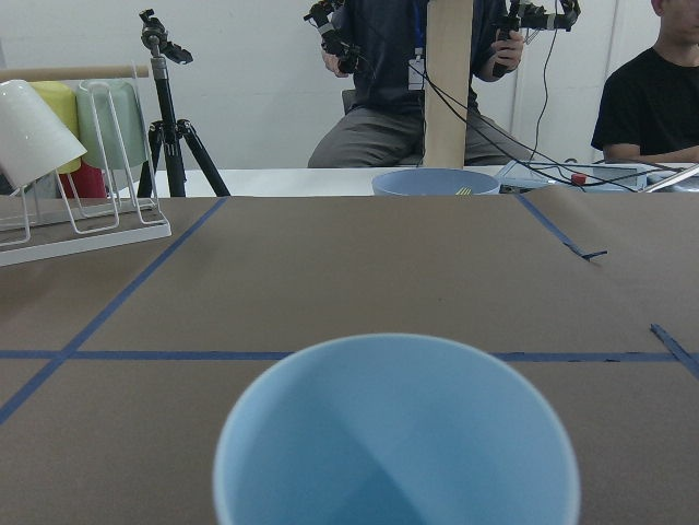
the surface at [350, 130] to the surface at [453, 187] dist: 71.0 cm
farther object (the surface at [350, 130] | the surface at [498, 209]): the surface at [350, 130]
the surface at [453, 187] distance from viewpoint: 85.5 cm
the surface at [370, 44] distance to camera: 156.2 cm
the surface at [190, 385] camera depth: 30.3 cm
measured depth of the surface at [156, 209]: 61.5 cm
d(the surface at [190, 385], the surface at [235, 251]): 22.4 cm
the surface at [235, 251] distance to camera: 50.8 cm
